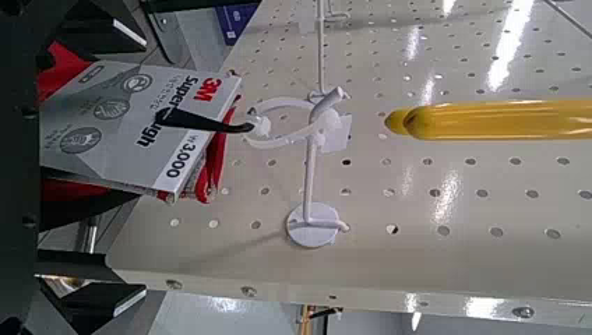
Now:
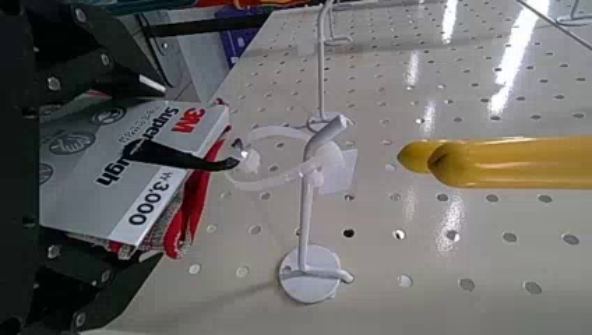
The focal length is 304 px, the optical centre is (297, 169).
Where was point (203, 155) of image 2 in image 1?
[221, 120]
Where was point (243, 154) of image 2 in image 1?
[258, 119]
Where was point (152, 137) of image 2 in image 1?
[178, 105]
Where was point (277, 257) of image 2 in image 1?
[283, 213]
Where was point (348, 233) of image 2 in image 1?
[345, 191]
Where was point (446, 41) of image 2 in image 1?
[440, 17]
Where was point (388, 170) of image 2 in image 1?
[381, 139]
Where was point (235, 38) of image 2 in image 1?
[230, 13]
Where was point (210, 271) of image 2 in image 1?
[226, 226]
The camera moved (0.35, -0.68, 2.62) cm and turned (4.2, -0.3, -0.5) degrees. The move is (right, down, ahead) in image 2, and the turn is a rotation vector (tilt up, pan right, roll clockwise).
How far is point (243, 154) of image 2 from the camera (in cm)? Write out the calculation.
Match in image 1: (258, 119)
Lens distortion: small
Corrected for the turn = (258, 119) rotated by (-4.2, 0.3, 0.5) degrees = (260, 141)
Disparity in x = 260 - 243 = 17 px
Pixels from centre = 260 - 297 = -37 px
Depth = (focal length × move right - pixels from centre × move ahead) / disparity = (304 × 0.35 - (-37) × 2.62) / 17 = (106.4 - (-96.94)) / 17 = 203.34 / 17 = 12.0 cm
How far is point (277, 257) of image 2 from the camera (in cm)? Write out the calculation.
Match in image 1: (283, 213)
Lens distortion: small
Corrected for the turn = (283, 213) rotated by (-4.2, 0.3, 0.5) degrees = (284, 236)
Disparity in y = 236 - 257 = -21 px
Pixels from centre = 236 - 169 = 67 px
Depth = (focal length × move down - pixels from centre × move ahead) / disparity = (304 × (-0.68) - 67 × 2.62) / (-21) = (-206.72 - 175.54) / (-21) = -382.26 / (-21) = 18.2 cm
